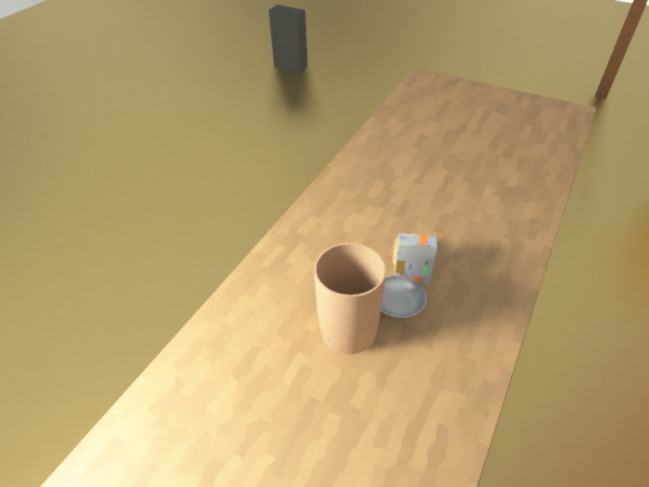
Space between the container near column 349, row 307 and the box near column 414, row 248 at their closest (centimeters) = 11
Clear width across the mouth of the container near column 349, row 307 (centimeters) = 13
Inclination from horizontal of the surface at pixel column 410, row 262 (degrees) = 90
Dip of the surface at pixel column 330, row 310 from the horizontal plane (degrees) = 89
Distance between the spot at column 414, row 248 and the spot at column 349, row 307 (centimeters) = 25
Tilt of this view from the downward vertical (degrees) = 45
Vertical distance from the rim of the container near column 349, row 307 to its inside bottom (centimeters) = 20
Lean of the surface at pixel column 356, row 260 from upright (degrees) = 0
